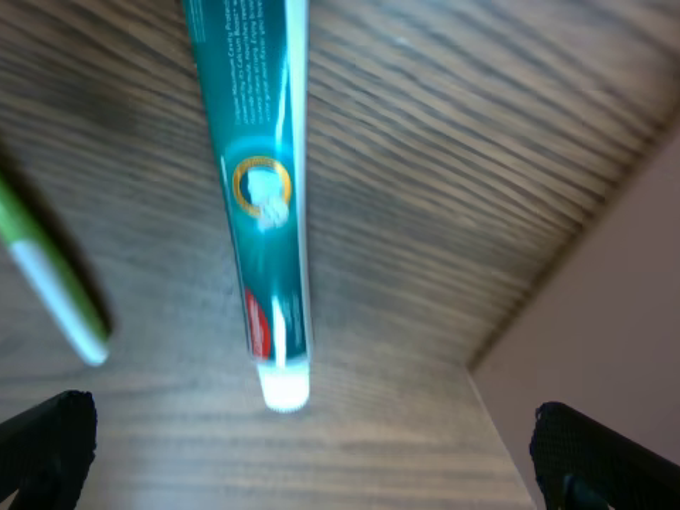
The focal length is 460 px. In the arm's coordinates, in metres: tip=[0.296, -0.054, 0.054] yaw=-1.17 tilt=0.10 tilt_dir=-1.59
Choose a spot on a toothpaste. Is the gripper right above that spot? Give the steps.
Toothpaste: at (248, 33)
Going straight down, the gripper lands at: (295, 309)
Offset right in the image ≈ -0.009 m
Offset up in the image ≈ 0.070 m
Image right, in the arm's axes = (cos(yaw), sin(yaw)) = (cos(-1.17), sin(-1.17)) = (0.390, -0.921)
Image up, in the arm's axes = (-sin(yaw), cos(yaw)) = (0.921, 0.390)
Move = offset right · image right + offset up · image up = -0.009 · (0.390, -0.921) + 0.070 · (0.921, 0.390) = (0.061, 0.036) m
Goal = tip + move = (0.296, -0.054) + (0.061, 0.036) = (0.357, -0.018) m
Distance to move = √(0.061² + 0.036²) = 0.071 m
Lined up (within 0.02 m)? 0.071 ≥ 0.02, so no
